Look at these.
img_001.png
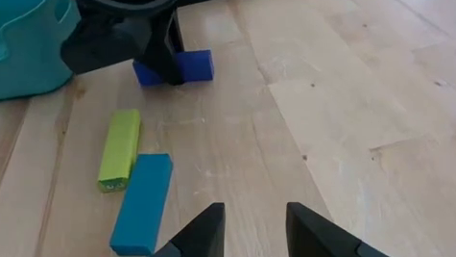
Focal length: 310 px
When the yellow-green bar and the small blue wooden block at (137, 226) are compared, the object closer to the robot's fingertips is the small blue wooden block.
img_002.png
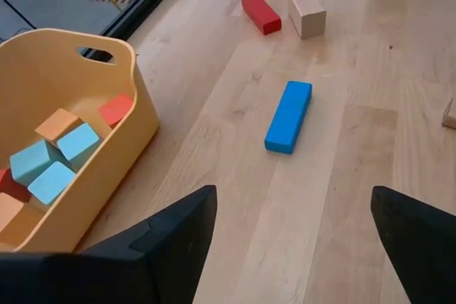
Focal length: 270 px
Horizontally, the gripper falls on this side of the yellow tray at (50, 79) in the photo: right
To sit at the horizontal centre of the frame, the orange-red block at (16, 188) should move right.
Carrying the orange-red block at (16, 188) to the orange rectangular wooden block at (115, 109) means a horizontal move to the right in the frame.
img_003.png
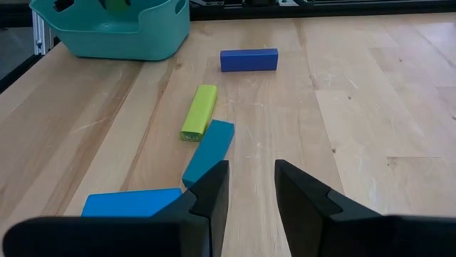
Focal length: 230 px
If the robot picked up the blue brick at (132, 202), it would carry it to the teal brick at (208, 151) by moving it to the right in the frame.
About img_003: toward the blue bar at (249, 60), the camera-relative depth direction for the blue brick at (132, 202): farther
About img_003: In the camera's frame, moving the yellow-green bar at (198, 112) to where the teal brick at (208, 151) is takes 0.014 m to the right, 0.038 m down and 0.037 m back.
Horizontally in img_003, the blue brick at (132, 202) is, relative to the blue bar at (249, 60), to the left.
